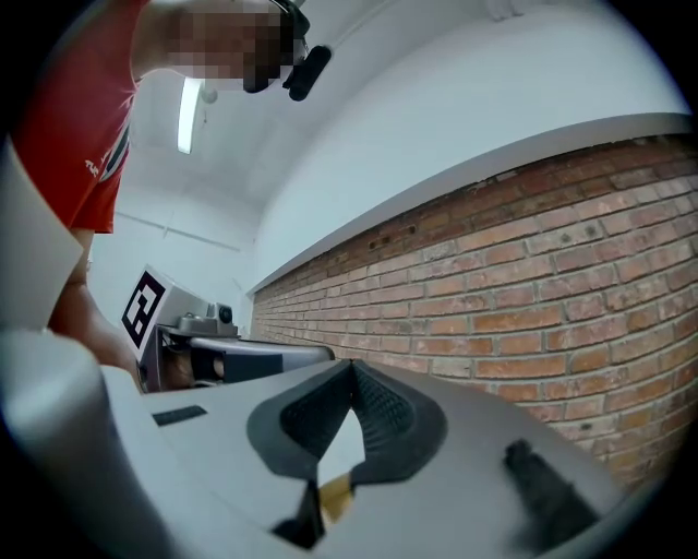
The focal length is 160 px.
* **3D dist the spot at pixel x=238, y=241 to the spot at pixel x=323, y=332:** 2.610 metres
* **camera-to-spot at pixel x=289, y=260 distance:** 1.075 metres
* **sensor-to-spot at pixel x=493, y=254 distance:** 0.378 metres
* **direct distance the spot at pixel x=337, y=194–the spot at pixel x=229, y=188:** 2.990 metres
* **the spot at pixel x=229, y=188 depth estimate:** 2.419 metres
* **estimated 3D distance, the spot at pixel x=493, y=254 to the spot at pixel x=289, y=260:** 1.075 metres
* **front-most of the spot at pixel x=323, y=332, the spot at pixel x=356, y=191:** the spot at pixel x=356, y=191
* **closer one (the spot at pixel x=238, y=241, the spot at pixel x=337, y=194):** the spot at pixel x=337, y=194
